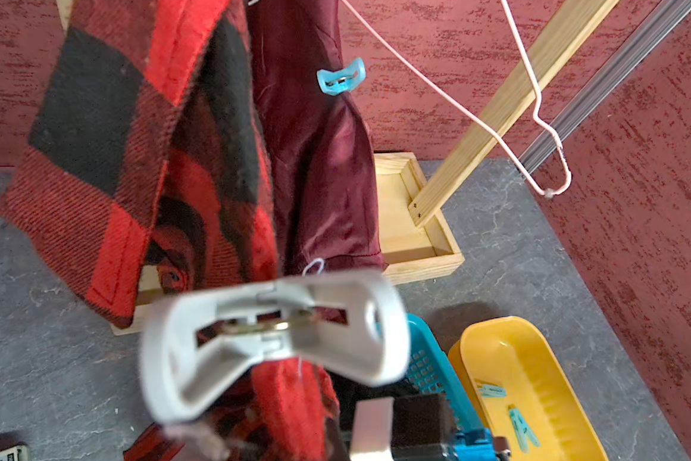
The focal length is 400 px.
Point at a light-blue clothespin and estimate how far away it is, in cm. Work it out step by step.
Location: (343, 80)
Edges: (319, 85), (364, 70)
Span in the image = sqrt((364 - 319)^2 + (85 - 70)^2) = 47 px
Physical span ≈ 3.0 cm
Depth = focal length * physical span / span in the image = 400 * 3.0 / 47 = 25.5 cm
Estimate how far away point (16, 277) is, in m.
0.557
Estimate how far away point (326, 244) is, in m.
0.256
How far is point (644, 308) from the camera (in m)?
0.758
